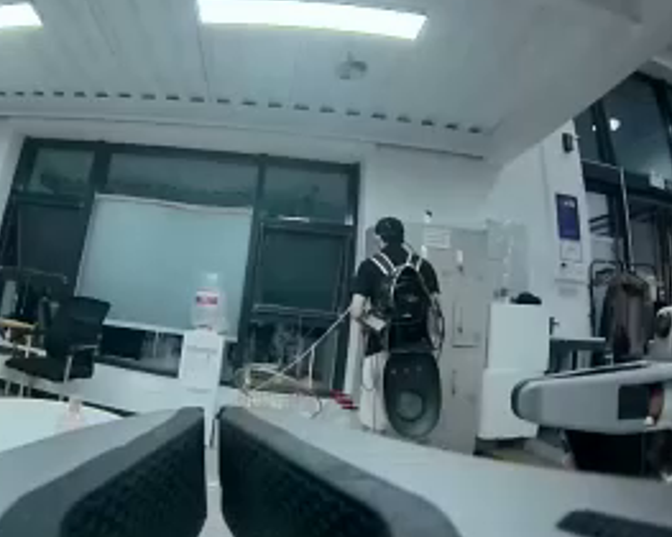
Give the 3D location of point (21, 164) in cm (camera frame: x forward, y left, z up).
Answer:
(296.4, 314.9, 102.8)

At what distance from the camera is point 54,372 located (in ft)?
6.802

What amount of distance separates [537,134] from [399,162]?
1218mm

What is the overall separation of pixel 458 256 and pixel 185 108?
2626 mm

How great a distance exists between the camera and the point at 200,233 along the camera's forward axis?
3386 mm

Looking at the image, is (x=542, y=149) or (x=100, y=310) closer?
(x=100, y=310)

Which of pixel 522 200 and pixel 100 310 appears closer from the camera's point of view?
pixel 100 310

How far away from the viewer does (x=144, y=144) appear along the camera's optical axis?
3357 mm

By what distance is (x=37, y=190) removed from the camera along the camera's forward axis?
302.9cm

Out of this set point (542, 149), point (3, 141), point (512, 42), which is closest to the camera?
point (512, 42)

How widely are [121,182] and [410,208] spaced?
9.030 ft

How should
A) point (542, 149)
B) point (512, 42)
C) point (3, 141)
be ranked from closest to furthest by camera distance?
point (512, 42)
point (3, 141)
point (542, 149)

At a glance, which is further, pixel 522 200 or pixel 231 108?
pixel 522 200

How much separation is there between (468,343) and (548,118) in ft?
6.098

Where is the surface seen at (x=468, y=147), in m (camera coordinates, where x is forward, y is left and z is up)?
(3.689, -1.303, 1.116)

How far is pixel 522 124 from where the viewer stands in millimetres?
3260

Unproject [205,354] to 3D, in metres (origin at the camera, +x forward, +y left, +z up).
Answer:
(2.692, 0.916, -0.645)

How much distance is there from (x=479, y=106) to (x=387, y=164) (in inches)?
37.27

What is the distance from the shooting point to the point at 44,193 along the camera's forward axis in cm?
302.2

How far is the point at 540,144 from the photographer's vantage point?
13.153 feet

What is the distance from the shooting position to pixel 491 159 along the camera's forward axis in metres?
3.749

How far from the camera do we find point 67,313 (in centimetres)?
248.0

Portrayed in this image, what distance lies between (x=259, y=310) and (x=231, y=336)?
13.31 inches
